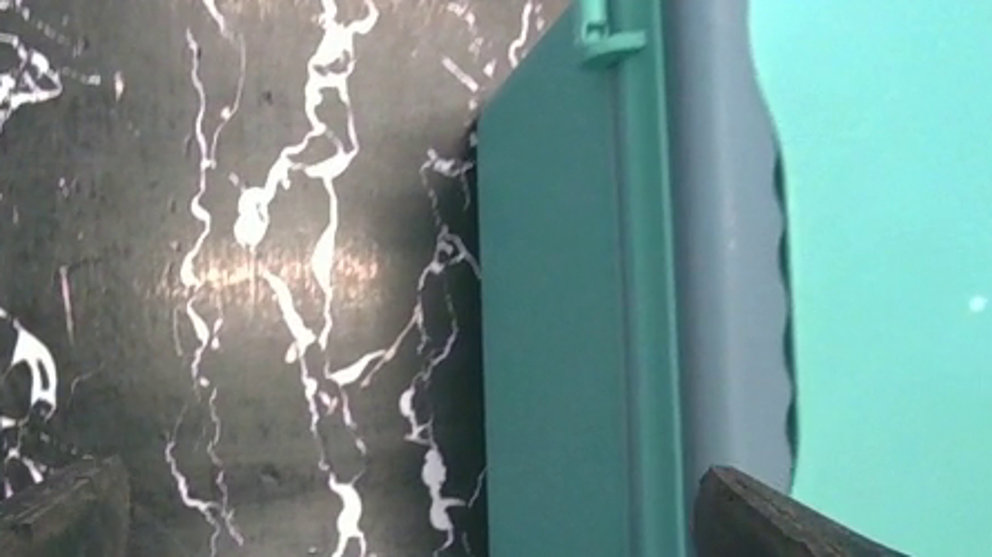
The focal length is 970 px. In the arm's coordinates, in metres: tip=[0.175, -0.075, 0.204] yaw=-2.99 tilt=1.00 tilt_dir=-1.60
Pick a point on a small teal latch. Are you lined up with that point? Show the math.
Small teal latch: pixel (607, 43)
Where the gripper would land, going straight down: (263, 474)
Gap right in the image ~ 0.063 m
Gap up in the image ~ 0.103 m
Image right, in the arm's axes = (cos(yaw), sin(yaw)) = (cos(-2.99), sin(-2.99)) = (-0.989, -0.151)
Image up, in the arm's axes = (-sin(yaw), cos(yaw)) = (0.151, -0.989)
Move = gap right * image right + gap up * image up = 0.063 * (-0.989, -0.151) + 0.103 * (0.151, -0.989) = (-0.047, -0.111) m
New position = tip + move = (0.175, -0.075) + (-0.047, -0.111) = (0.128, -0.186) m
Length of the move = sqrt((-0.047)**2 + (-0.111)**2) = 0.121 m
Lined up (within 0.02 m)? 0.121 >= 0.02, so no
